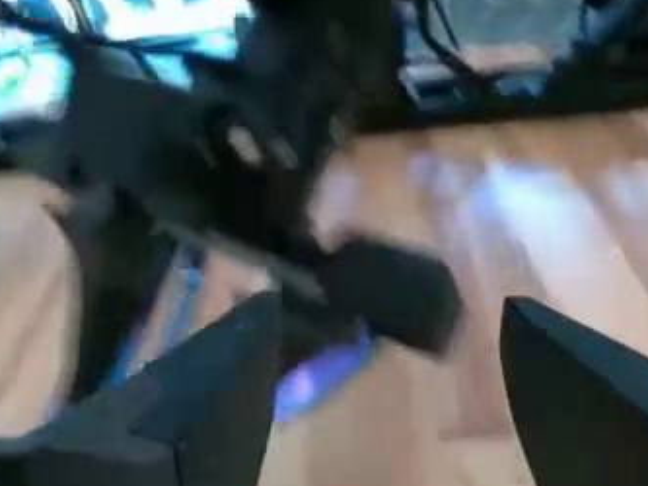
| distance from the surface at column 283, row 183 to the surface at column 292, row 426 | 139 mm |
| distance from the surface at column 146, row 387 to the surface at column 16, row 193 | 515 mm |
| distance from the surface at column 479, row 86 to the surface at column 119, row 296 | 390 mm |
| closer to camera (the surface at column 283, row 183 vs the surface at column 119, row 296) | The surface at column 283, row 183 |
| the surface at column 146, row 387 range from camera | 72 mm |
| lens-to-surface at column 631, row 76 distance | 520 mm |
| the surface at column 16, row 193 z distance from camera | 526 mm |
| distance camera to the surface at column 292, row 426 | 300 mm |
